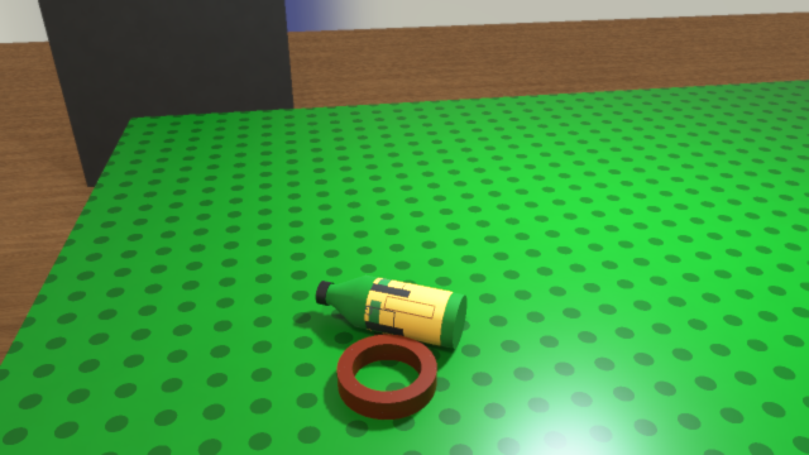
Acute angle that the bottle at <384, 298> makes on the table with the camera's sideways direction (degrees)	19
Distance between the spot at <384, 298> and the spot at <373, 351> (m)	0.063
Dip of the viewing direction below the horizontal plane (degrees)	30
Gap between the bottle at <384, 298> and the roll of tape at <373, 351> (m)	0.006
